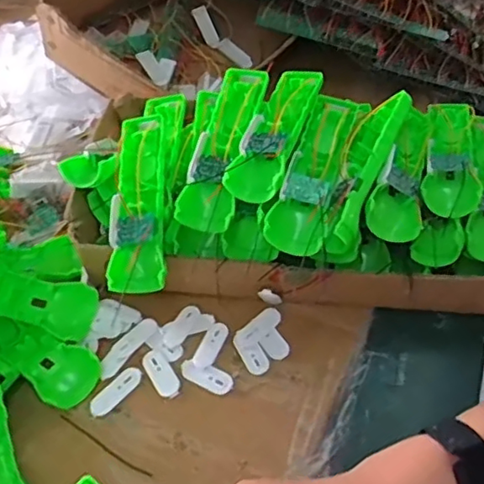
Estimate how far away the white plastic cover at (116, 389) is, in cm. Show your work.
Endpoints: (91, 414), (140, 370)
Actual span ≈ 5.8 cm
Apparent span = sqrt((140 - 91)^2 + (414 - 370)^2) = 66 px
Focal length ≈ 590 px
Depth = focal length * actual span / apparent span = 590 * 5.8 / 66 = 51.8 cm
